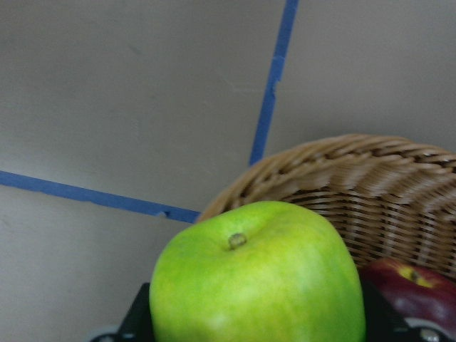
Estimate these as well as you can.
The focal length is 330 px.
**Relative to the gripper, how far over to the left or right is the basket @ (x=383, y=189)? Use centimeters. Write numbers in words.**
right by ten centimetres

**Compute the distance between the fingertips and the green apple @ (x=263, y=272). Use centimeters. Write numbers in words.**
five centimetres

**How far is the basket @ (x=383, y=189) from me, looking through this camera? Use centimeters. Write numbers in words.**
twenty-four centimetres

